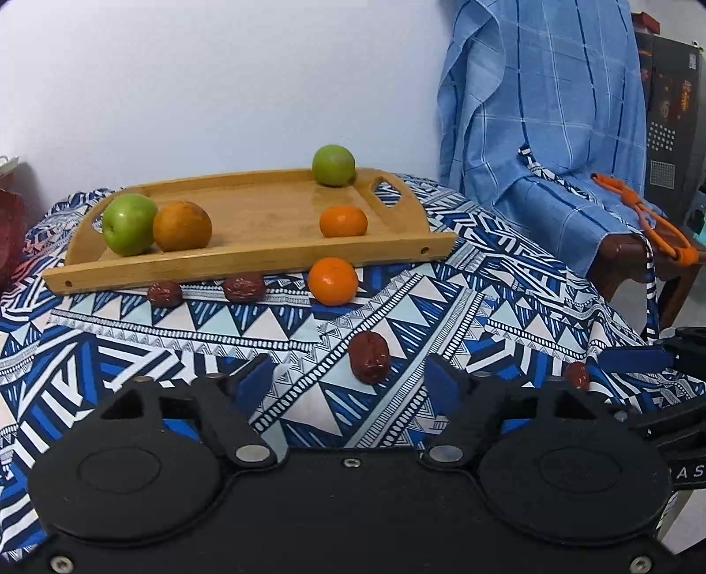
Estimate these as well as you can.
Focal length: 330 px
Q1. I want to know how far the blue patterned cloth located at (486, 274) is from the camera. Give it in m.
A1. 0.292 m

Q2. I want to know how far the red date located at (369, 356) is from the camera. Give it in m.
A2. 0.176 m

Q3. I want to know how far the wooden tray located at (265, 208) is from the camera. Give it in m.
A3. 0.361 m

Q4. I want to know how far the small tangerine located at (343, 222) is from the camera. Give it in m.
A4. 0.271 m

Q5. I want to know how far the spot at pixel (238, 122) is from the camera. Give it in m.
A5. 0.548 m

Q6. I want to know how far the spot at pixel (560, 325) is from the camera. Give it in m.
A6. 0.240 m

